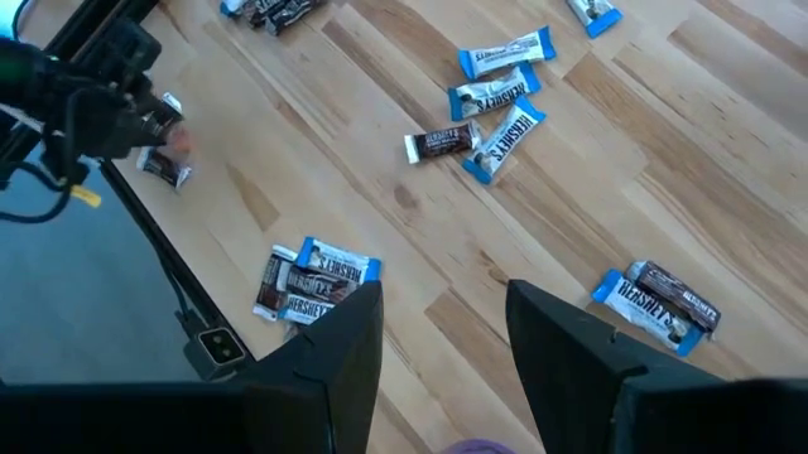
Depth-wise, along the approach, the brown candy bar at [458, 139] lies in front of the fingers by 32 centimetres.
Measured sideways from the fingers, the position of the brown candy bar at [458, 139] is 4 centimetres to the right.
